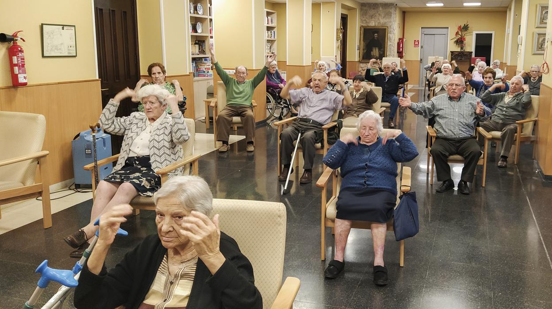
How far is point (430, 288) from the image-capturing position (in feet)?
10.3

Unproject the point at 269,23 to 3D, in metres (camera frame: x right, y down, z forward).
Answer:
(-0.19, -3.70, 14.84)

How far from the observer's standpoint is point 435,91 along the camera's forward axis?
31.1ft

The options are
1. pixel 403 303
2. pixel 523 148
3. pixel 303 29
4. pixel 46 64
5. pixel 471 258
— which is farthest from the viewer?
pixel 303 29

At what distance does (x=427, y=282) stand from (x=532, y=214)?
183 cm

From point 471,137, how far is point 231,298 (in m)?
4.19

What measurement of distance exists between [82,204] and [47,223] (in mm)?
638

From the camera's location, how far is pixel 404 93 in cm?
1150

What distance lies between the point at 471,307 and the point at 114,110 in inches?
112

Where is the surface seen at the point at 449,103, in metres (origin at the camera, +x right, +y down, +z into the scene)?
(1.77, -0.52, 5.35)

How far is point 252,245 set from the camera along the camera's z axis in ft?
7.04

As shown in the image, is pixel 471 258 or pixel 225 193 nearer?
pixel 471 258

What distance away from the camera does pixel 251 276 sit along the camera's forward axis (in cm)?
191

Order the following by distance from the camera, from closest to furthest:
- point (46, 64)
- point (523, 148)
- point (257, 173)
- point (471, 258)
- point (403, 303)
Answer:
point (403, 303)
point (471, 258)
point (46, 64)
point (257, 173)
point (523, 148)

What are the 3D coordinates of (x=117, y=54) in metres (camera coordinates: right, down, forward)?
(-2.03, -1.28, 6.71)

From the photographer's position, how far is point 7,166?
412cm

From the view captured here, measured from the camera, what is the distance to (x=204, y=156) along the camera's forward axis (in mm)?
6852

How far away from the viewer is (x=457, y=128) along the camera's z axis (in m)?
5.27

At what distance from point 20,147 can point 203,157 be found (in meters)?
2.84

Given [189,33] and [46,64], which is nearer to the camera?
[46,64]

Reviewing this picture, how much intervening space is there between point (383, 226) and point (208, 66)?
26.5 feet

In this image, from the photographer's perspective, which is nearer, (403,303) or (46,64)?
(403,303)

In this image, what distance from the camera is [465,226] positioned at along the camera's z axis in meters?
4.22
